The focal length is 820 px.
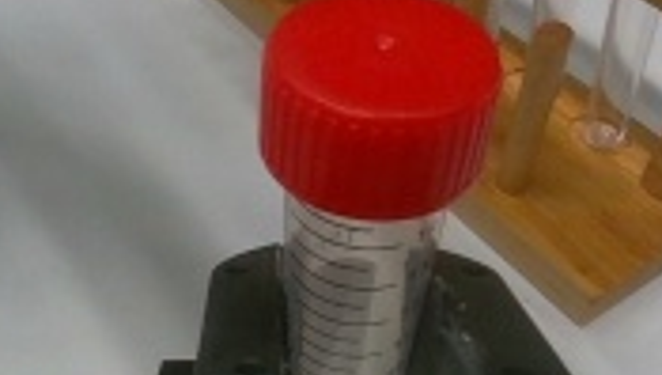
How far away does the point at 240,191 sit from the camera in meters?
0.274

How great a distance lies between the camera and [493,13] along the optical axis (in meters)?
0.274

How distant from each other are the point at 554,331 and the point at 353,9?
192mm

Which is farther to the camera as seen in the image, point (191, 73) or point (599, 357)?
point (191, 73)

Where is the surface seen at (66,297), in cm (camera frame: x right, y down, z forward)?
(-8.0, 3.3, 24.1)

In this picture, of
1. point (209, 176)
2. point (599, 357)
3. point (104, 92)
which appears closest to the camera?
point (599, 357)

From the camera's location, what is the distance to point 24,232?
257mm

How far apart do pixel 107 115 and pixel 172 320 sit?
0.313 ft

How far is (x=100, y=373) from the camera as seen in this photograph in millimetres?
223

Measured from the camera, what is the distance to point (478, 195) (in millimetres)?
257

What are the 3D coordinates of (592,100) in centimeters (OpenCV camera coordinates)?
(8.2, -2.7, 27.1)

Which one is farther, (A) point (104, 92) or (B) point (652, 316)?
(A) point (104, 92)

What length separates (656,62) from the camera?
0.333 metres

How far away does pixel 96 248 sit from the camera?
0.254 m

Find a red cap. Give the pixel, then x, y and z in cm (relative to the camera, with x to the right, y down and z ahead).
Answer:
[380, 111], at (0.3, -0.5, 5.9)

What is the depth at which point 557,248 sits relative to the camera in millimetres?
243

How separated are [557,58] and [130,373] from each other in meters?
0.142

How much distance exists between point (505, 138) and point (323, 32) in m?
0.214
